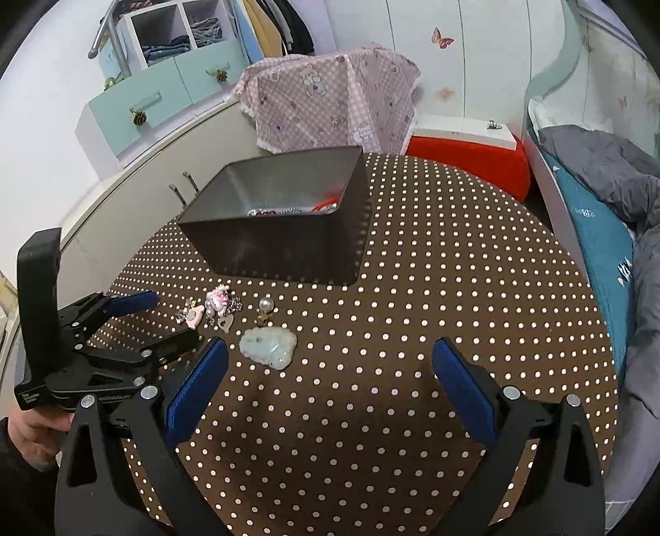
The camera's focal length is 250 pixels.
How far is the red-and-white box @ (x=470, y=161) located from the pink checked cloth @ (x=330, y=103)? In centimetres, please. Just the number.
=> 75.5
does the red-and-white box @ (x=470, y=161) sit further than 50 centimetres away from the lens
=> yes
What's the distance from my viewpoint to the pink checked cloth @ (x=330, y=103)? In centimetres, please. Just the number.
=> 76.8
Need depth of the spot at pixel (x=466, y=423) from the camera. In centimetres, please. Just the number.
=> 6.9
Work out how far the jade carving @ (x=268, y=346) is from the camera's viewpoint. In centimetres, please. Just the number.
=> 16.0
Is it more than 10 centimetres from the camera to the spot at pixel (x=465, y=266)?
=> yes
